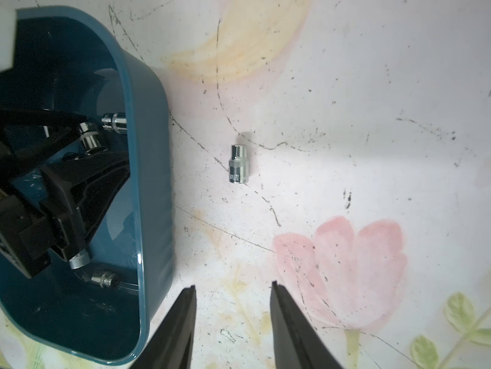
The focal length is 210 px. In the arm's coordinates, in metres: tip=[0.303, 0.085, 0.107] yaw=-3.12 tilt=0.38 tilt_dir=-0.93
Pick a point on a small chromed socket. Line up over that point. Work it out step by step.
Small chromed socket: pixel (238, 162)
Spot straight below the gripper: (255, 223)
Error right in the image ≈ -0.013 m
Error up in the image ≈ 0.053 m
Image right, in the arm's axes = (cos(yaw), sin(yaw)) = (cos(-3.12), sin(-3.12)) = (-1.000, -0.022)
Image up, in the arm's axes = (-sin(yaw), cos(yaw)) = (0.022, -1.000)
Move = error right × image right + error up × image up = -0.013 × (-1.000, -0.022) + 0.053 × (0.022, -1.000) = (0.014, -0.053) m
New position = tip + move = (0.303, 0.085) + (0.014, -0.053) = (0.317, 0.032) m
Distance to move = √(0.014² + (-0.053)²) = 0.055 m
Already lined up (within 0.02 m)? 0.055 ≥ 0.02, so no
